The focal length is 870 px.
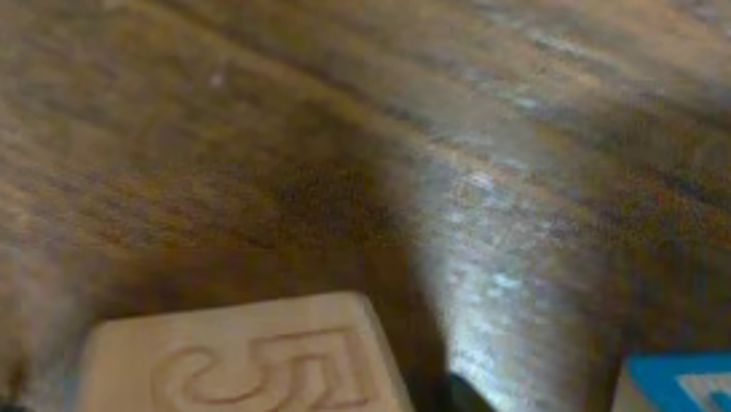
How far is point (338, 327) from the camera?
3.49 inches

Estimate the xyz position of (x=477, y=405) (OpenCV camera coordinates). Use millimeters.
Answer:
(10, 19, 89)

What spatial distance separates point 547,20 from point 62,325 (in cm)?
5.9

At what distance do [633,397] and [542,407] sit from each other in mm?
10

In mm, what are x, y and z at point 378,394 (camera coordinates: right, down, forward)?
(1, 17, 80)

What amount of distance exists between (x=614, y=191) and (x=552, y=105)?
12 millimetres

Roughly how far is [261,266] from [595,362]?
1.54 inches

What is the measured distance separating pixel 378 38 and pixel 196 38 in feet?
0.058

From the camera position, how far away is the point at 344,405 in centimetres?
7.9

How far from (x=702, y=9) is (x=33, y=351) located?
0.077 m

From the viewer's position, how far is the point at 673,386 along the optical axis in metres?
0.099

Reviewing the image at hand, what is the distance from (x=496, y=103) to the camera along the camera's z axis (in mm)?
90

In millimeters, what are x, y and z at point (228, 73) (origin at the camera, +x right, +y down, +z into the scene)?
(-13, -13, 83)

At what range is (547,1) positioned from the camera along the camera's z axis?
8.6 cm

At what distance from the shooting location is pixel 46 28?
78mm

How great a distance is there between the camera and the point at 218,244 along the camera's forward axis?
90mm

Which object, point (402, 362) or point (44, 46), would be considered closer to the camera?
point (44, 46)

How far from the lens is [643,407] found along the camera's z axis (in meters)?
0.098

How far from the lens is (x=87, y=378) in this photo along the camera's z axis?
8.2 centimetres
